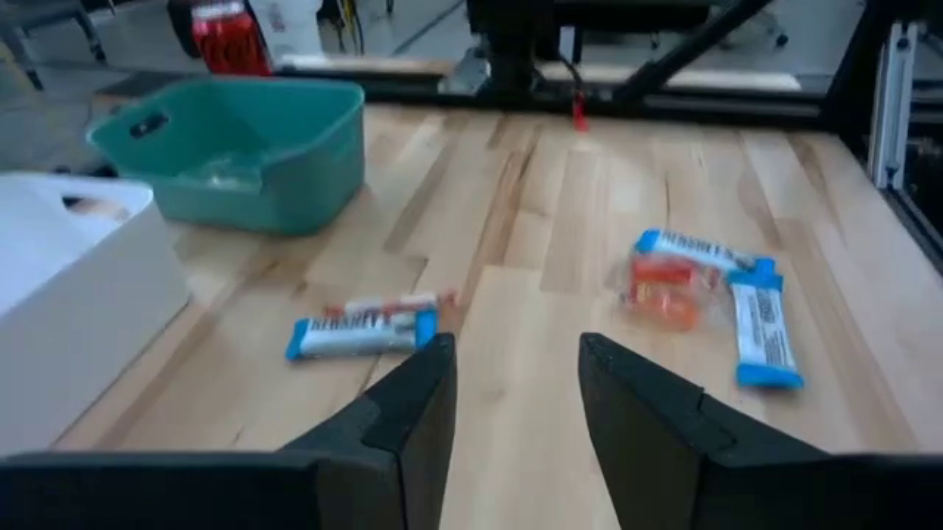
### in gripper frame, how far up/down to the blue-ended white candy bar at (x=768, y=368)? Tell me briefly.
Shift 8.9 cm down.

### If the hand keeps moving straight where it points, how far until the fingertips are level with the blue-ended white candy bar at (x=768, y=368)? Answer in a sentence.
The blue-ended white candy bar at (x=768, y=368) lies ahead of the gripper tips, along the gripper axis, by 13.7 cm.

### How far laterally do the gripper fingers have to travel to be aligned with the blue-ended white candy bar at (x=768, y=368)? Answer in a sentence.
For the fingers to line up with the blue-ended white candy bar at (x=768, y=368), the hand should shift 15.5 cm right.

